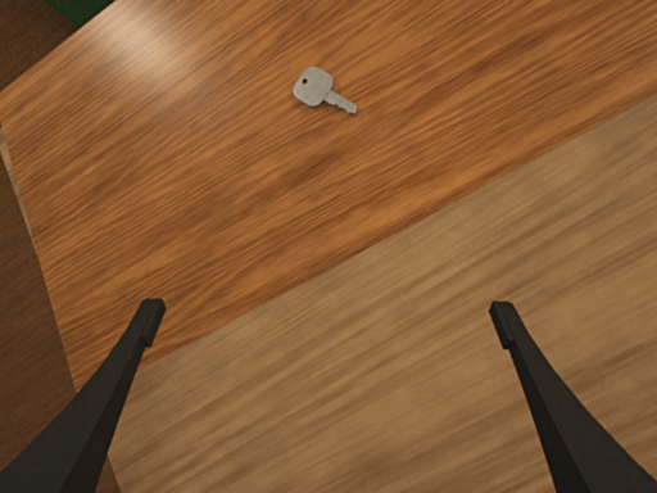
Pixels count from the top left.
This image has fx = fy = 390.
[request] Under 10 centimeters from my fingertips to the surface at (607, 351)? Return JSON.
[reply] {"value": false}
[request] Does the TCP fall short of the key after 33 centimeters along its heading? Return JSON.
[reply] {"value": false}
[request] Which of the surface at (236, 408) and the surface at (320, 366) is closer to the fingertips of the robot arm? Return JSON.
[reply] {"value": "surface at (320, 366)"}
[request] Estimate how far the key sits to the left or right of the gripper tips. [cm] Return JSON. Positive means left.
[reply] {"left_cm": 0.6}
